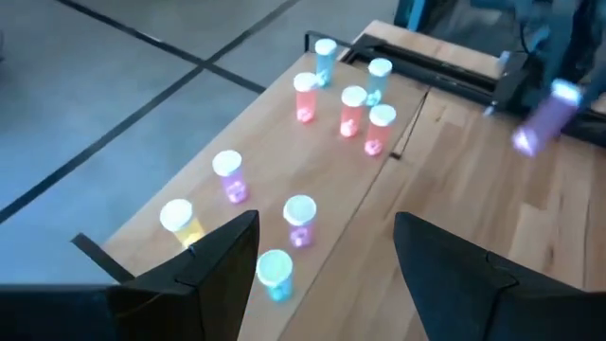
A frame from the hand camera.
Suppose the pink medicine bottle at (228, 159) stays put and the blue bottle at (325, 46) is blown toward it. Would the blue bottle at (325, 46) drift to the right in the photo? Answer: No.
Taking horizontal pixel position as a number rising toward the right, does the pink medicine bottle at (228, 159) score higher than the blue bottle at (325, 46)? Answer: No.
